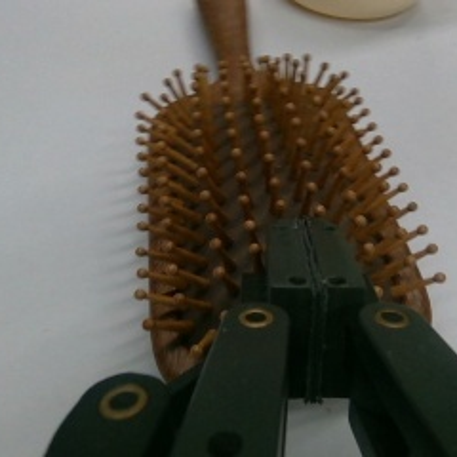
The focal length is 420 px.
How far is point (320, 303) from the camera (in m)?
0.08
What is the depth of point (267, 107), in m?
0.17
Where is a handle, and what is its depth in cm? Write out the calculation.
Location: (233, 44)
Endpoints: (214, 48), (247, 37)
Apparent size = √((247 − 214)² + (48 − 37)²) = 35 px
True size ≈ 1.9 cm
Distance from the camera = focal length × true size / apparent size = 420 × 1.9 / 35 = 22.8 cm
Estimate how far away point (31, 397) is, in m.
0.12
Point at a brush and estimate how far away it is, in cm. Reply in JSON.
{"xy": [263, 153], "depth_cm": 15.5}
